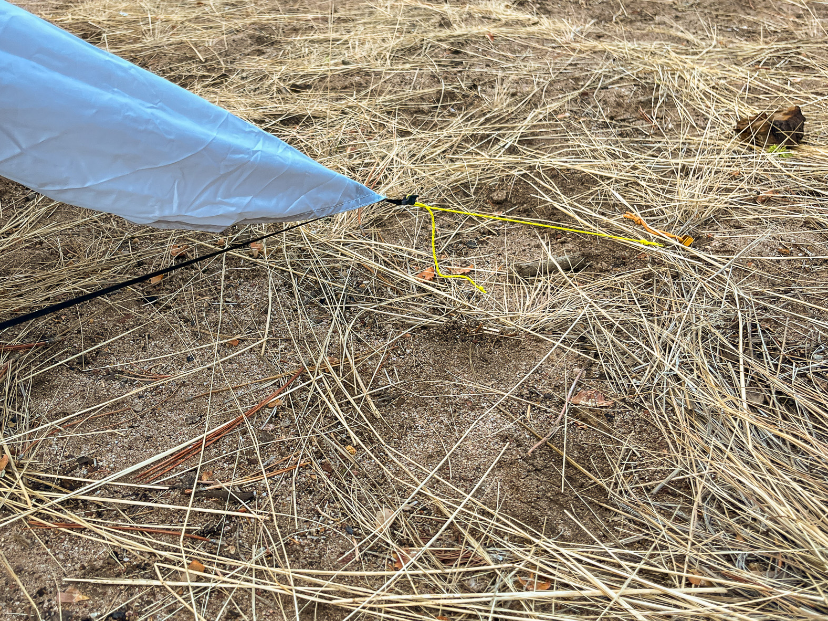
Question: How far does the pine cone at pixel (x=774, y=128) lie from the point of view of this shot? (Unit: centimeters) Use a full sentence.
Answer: The distance between the lens and the pine cone at pixel (x=774, y=128) is 101.5 centimeters.

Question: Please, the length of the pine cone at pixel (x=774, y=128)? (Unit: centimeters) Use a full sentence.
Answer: The actual length of the pine cone at pixel (x=774, y=128) is close to 9.2 centimeters.

